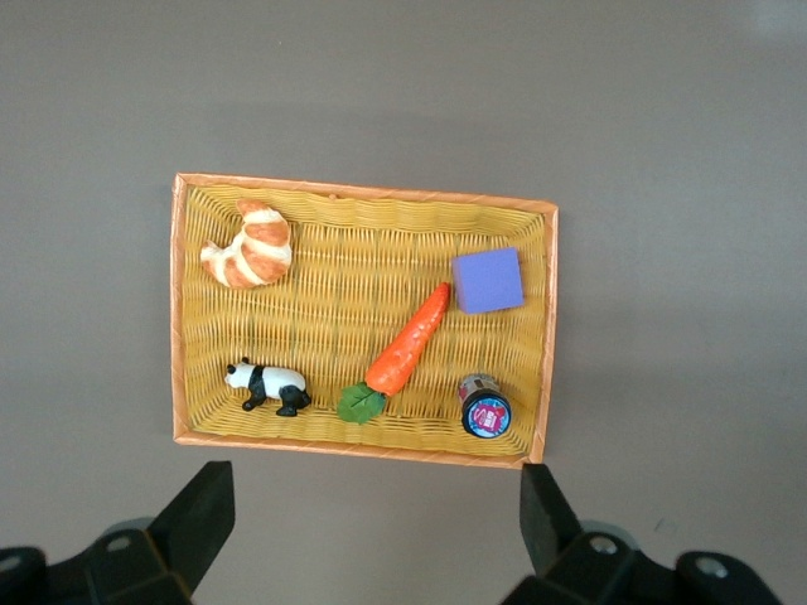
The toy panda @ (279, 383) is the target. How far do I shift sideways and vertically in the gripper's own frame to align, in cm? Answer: left 13.2 cm and down 5.4 cm
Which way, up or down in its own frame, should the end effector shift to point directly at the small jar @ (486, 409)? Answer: down
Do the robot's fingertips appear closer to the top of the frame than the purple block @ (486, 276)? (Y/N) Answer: N
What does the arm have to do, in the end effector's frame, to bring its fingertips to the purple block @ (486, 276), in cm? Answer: right 8.9 cm, up 6.4 cm and forward 34.0 cm
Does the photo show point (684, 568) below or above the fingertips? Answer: below
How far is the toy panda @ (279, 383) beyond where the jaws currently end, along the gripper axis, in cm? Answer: 37.1 cm
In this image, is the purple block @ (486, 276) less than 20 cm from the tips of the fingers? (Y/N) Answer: N
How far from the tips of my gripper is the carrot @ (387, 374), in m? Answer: 0.369 m
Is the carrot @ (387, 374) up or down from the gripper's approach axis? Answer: down
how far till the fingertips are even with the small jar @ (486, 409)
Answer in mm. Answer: 319 mm
